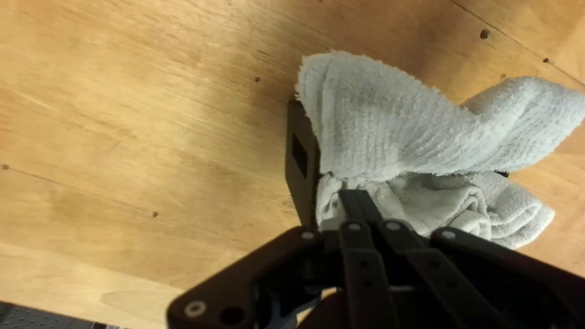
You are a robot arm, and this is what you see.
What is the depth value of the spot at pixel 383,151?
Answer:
~184 mm
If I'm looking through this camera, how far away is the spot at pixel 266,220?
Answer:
~362 mm
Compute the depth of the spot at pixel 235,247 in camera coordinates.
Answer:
~367 mm
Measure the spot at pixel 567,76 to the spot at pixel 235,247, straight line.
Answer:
~398 mm
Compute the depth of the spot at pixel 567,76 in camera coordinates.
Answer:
~355 mm
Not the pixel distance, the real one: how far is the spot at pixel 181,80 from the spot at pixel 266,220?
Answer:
~164 mm
